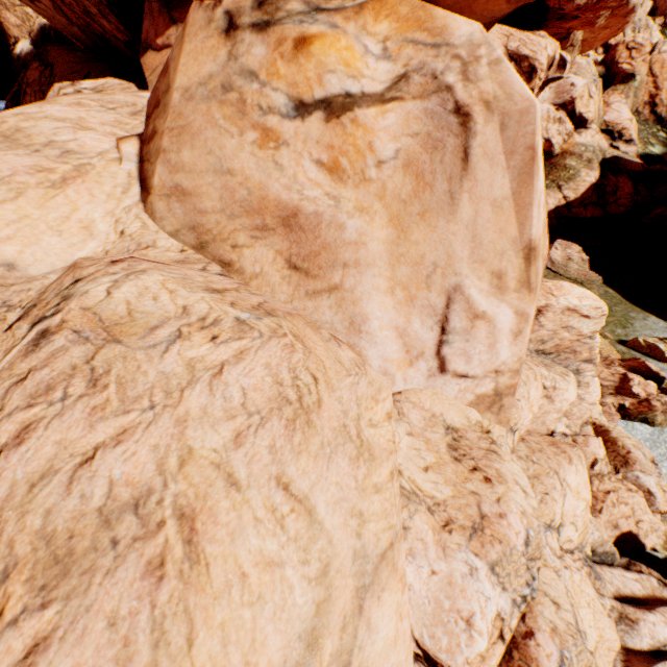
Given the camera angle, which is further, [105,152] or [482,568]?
[105,152]

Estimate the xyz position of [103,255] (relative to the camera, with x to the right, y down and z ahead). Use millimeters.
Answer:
(-3106, -1049, 4508)

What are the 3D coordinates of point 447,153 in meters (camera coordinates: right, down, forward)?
(1.36, -2.14, 3.96)

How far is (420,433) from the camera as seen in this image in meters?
4.15

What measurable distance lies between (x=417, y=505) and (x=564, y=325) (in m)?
8.51

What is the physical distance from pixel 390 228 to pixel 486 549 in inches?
142

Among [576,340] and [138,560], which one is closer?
[138,560]

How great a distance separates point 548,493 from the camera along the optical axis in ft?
15.3

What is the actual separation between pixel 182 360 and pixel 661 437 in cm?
1766

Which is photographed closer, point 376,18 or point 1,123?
point 376,18

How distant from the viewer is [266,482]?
2.30 metres

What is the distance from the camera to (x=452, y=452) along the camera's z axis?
3961mm

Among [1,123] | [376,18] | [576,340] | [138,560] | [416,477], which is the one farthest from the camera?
[576,340]

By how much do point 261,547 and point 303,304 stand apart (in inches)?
117

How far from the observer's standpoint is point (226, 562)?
6.43 feet

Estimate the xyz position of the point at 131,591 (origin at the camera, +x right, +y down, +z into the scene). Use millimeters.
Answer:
(-1071, 1370, 1771)

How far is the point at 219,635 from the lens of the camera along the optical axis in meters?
1.75

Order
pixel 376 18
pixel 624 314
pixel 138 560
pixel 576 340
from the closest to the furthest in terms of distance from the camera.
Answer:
1. pixel 138 560
2. pixel 376 18
3. pixel 576 340
4. pixel 624 314

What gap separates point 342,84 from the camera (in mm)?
4129

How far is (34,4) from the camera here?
14.3m

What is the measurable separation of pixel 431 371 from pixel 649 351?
59.3 ft

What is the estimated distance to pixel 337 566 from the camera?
217 cm

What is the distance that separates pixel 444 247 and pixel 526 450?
350 cm
